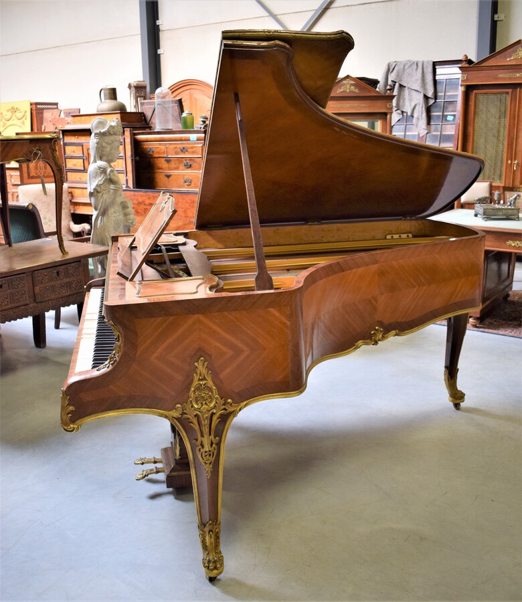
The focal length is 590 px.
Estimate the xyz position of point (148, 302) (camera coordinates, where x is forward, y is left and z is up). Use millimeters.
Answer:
(1686, 319, -5)

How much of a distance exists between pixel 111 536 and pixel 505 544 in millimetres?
1437

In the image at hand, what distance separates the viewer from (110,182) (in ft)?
12.6

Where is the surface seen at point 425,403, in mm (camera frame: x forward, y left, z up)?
(3295, -916, -571)

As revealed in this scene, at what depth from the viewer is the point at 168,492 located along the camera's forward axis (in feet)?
8.16

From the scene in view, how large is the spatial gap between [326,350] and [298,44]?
1.06 meters

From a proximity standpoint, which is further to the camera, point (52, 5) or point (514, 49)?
point (52, 5)

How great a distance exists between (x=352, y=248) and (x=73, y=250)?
2008 mm

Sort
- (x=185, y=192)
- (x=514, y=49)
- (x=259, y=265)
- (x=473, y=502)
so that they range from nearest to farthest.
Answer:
1. (x=259, y=265)
2. (x=473, y=502)
3. (x=185, y=192)
4. (x=514, y=49)

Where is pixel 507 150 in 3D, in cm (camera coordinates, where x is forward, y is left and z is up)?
(657, -273, 166)

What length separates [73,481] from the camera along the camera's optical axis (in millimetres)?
2584

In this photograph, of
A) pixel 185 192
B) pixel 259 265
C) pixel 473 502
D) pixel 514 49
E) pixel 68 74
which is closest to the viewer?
pixel 259 265

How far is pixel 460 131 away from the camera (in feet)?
22.1

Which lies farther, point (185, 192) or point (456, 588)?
point (185, 192)

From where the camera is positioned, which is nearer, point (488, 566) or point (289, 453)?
point (488, 566)

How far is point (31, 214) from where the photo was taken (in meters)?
4.57

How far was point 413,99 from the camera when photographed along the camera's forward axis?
24.0 feet

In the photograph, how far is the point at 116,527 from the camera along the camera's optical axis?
225 cm

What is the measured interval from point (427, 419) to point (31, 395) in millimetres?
2246

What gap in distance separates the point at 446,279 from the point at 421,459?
2.73 feet

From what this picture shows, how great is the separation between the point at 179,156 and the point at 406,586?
452 cm

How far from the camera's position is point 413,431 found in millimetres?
2986

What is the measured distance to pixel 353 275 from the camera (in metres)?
2.27
